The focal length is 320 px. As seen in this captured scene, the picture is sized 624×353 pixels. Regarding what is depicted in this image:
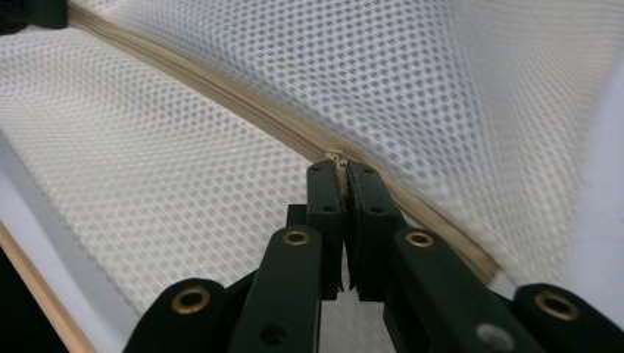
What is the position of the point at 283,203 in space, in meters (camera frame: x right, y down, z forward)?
(-0.010, 0.009, 0.108)

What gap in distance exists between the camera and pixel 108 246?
11.1 centimetres

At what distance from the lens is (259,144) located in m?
0.124

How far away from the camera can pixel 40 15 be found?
0.583 ft

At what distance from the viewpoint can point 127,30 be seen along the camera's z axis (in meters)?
0.167

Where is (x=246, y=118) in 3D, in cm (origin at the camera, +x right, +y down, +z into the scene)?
(-2.7, -2.4, 13.2)

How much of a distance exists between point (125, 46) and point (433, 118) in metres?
0.160

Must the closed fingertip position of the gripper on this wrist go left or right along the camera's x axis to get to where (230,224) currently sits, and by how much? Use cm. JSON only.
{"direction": "left", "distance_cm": 3.6}

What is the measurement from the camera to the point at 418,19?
4.59 inches

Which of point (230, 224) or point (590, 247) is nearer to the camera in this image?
point (230, 224)

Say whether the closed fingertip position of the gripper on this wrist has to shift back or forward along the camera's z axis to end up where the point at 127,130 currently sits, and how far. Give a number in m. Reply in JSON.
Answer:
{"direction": "forward", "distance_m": 0.037}

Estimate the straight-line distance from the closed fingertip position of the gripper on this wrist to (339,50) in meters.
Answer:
0.054

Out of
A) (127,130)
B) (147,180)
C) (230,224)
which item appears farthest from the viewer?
(127,130)

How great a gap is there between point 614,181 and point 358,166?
5.36 inches

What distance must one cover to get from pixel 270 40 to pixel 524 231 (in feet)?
0.378

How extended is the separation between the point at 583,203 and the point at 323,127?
126 mm

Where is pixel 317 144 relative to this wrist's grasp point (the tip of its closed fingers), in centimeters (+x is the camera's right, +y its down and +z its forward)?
(-0.7, -1.8, 0.0)

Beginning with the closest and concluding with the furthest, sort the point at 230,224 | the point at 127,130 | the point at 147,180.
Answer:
the point at 230,224 < the point at 147,180 < the point at 127,130

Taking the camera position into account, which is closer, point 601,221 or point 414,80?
point 414,80

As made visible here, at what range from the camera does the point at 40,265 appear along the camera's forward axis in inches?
6.00

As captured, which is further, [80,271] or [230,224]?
[80,271]

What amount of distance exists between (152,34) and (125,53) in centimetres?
2.0

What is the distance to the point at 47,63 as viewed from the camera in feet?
0.554

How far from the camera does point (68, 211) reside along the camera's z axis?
0.421 feet

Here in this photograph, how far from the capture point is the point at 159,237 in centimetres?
10.8

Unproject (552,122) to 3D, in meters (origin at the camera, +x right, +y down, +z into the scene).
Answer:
(0.096, -0.021, 0.127)

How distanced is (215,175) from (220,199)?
0.038 feet
